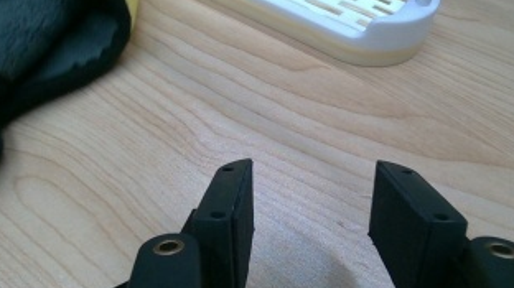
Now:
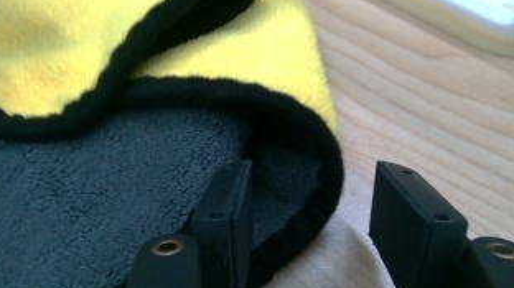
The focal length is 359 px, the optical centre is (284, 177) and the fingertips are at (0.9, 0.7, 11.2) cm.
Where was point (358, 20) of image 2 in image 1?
[233, 41]
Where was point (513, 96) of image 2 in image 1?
[366, 99]
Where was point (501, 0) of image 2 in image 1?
[356, 17]
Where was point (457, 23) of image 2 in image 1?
[319, 39]
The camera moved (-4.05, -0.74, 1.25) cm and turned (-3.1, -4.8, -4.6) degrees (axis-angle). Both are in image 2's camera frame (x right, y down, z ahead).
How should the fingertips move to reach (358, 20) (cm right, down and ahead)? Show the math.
Same point in image 1: (233, 41)
Lens distortion: small
Corrected for the turn = (233, 41) rotated by (3.1, 4.8, 4.6) degrees = (275, 17)
Disparity in x = 275 - 358 = -83 px
Pixels from centre = 275 - 284 = -9 px
Depth = (focal length * move right - pixels from centre * move ahead) / disparity = (359 * (-4.05) - (-9) * 1.25) / (-83) = (-1453.95 - (-11.25)) / (-83) = -1442.7 / (-83) = 17.4 cm
Right of the camera = (x - centre x) * depth / focal length = (358 - 284) * 17.4 / 359 = 3.6 cm
Down from the camera = (y - centre y) * depth / focal length = (20 - 177) * 17.4 / 359 = -7.6 cm
Offset = (right, down, depth) - fingertips = (3.6, -7.6, 17.4) - (0.9, 0.7, 11.2) = (2.7, -8.3, 6.2) cm
Between the fingers? no
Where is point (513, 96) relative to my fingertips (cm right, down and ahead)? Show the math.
Same point in image 1: (366, 99)
Lens distortion: small
Corrected for the turn = (366, 99) rotated by (3.1, 4.8, 4.6) degrees = (407, 85)
Disparity in x = 407 - 513 = -106 px
Pixels from centre = 407 - 284 = 123 px
Depth = (focal length * move right - pixels from centre * move ahead) / disparity = (359 * (-4.05) - 123 * 1.25) / (-106) = (-1453.95 - 153.75) / (-106) = -1607.7 / (-106) = 15.2 cm
Right of the camera = (x - centre x) * depth / focal length = (513 - 284) * 15.2 / 359 = 9.7 cm
Down from the camera = (y - centre y) * depth / focal length = (96 - 177) * 15.2 / 359 = -3.4 cm
Offset = (right, down, depth) - fingertips = (9.7, -3.4, 15.2) - (0.9, 0.7, 11.2) = (8.8, -4.1, 4.0) cm
Between the fingers? no
